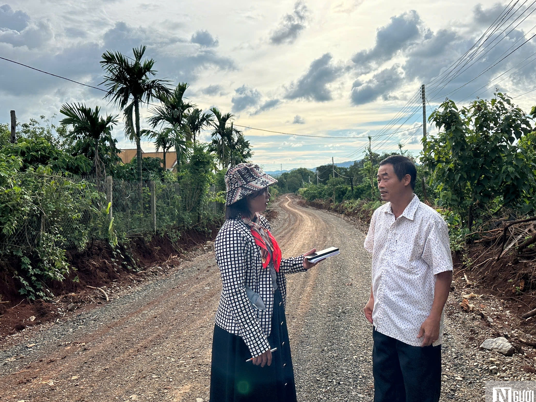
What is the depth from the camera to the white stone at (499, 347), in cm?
429.9
